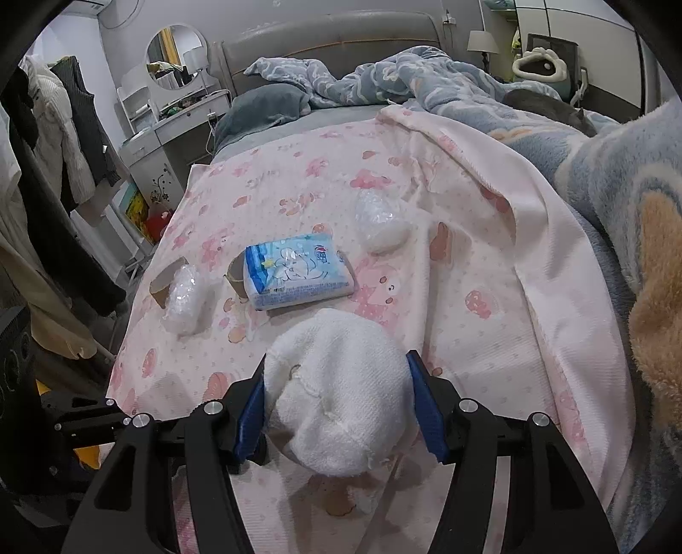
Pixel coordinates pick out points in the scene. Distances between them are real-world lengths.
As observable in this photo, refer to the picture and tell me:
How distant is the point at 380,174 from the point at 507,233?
0.617ft

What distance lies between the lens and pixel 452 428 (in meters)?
0.069

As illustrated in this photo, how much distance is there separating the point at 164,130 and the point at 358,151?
1.448m

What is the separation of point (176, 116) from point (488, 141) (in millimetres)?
1639

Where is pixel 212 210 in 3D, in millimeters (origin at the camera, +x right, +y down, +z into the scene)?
(-197, -117, 356)

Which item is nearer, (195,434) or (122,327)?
(195,434)

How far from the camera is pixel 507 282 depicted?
15.9 cm

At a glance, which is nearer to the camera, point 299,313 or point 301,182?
point 299,313

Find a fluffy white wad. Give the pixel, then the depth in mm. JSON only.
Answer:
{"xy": [336, 396], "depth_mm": 88}

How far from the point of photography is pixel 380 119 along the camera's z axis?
51.3 centimetres

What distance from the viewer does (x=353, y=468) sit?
0.261 ft

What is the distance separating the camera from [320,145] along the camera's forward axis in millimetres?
451

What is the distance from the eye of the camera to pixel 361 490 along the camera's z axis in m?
0.094

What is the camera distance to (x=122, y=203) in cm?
107.0

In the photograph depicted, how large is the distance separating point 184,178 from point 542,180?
6.115ft

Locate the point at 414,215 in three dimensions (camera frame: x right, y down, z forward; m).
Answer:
(0.057, -0.056, 0.193)

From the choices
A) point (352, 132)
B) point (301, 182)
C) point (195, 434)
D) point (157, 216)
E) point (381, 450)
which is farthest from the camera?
point (157, 216)

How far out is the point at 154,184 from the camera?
127.5cm
